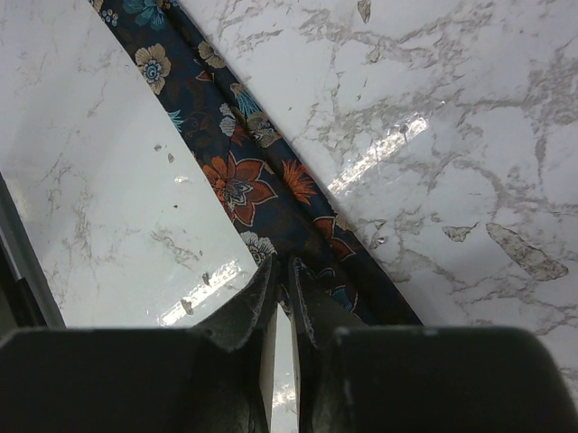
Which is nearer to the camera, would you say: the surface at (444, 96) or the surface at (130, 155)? surface at (444, 96)
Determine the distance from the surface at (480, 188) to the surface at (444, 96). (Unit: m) 0.035
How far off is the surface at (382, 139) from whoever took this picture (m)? 0.138
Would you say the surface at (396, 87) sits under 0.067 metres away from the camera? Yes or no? No
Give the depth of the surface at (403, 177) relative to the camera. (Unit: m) 0.135
